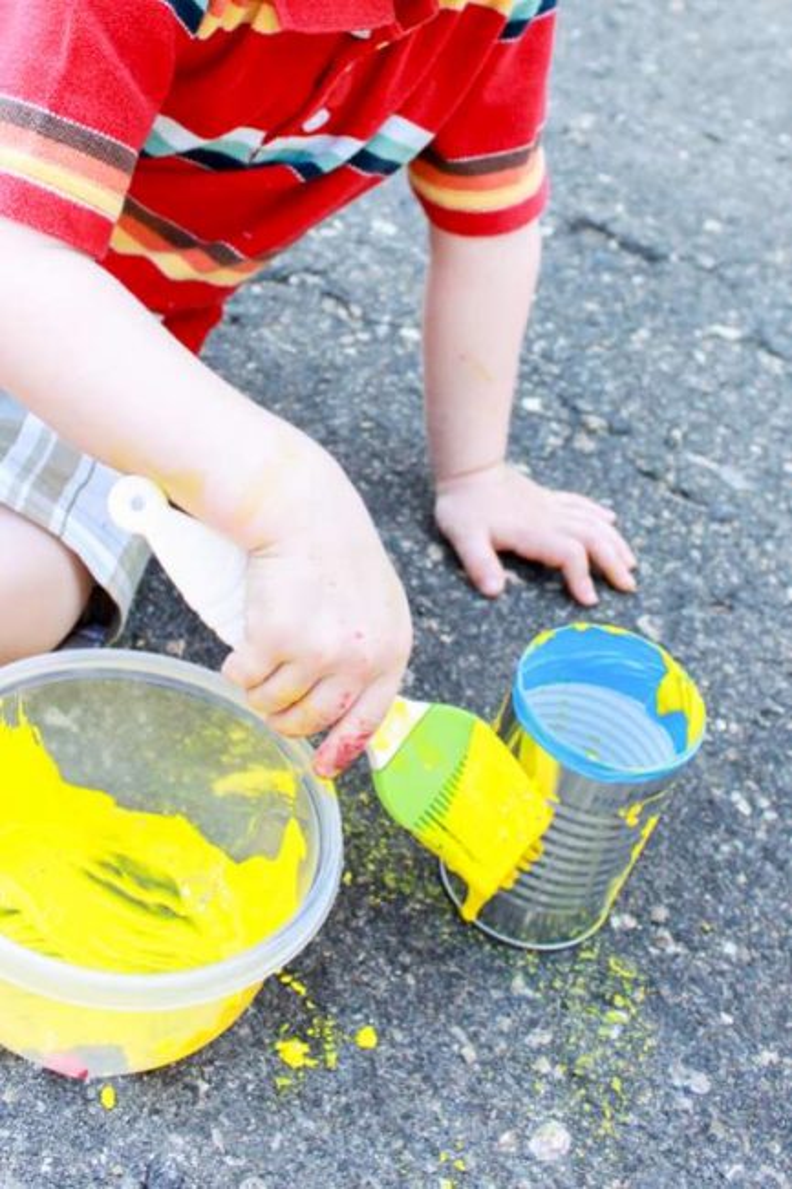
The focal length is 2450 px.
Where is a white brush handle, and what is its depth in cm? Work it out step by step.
Position in the image: (222, 586)
Endpoints: (116, 487), (401, 743)
Size in pixels = √((401 − 116)² + (743 − 487)²) = 383 px
Real size ≈ 13.2 cm
Depth = focal length × real size ÷ size in pixels = 2450 × 13.2 ÷ 383 = 84.4 cm
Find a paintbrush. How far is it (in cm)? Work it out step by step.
Position in the image: (412, 736)
Endpoints: (116, 483), (525, 853)
Size in pixels = √((525 − 116)² + (853 − 483)²) = 552 px
Real size ≈ 20.8 cm
Depth = focal length × real size ÷ size in pixels = 2450 × 20.8 ÷ 552 = 92.3 cm
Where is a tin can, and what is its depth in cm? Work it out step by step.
Position in the image: (588, 774)
Endpoints: (540, 946), (628, 631)
Size in pixels = √((628 − 540)² + (946 − 631)²) = 327 px
Real size ≈ 12.8 cm
Depth = focal length × real size ÷ size in pixels = 2450 × 12.8 ÷ 327 = 95.9 cm
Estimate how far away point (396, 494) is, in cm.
116.8
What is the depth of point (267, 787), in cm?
95.5
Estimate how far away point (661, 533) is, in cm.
118.6
